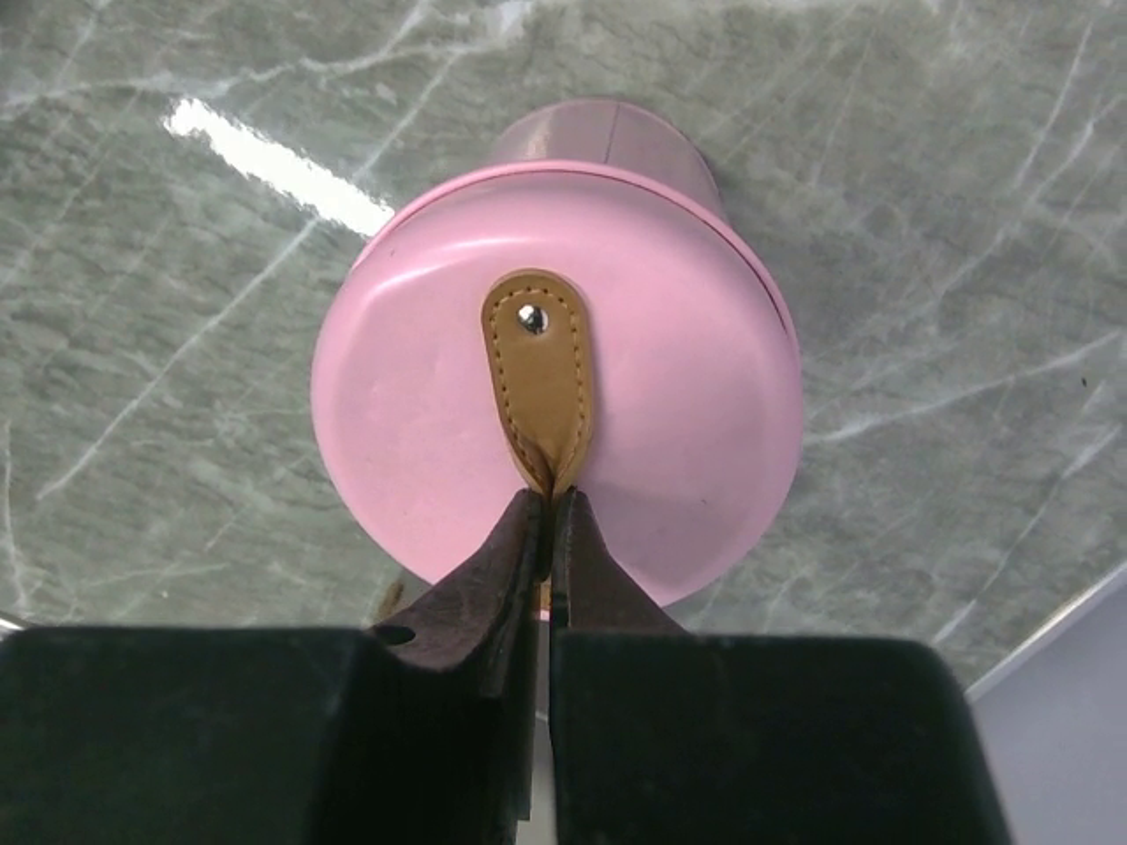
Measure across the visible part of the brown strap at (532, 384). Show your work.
True size ≈ 1.9 cm
Endpoints: (495, 391), (591, 375)
Size in the image = √((591 − 495)² + (391 − 375)²) = 97 px
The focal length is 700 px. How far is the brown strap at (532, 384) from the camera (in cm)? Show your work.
Depth = focal length × true size / size in the image = 700 × 1.9 / 97 = 13.7 cm
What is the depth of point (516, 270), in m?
0.126
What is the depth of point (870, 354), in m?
0.300
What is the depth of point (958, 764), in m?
0.030
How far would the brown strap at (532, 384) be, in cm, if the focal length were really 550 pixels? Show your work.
Depth = focal length × true size / size in the image = 550 × 1.9 / 97 = 10.8 cm
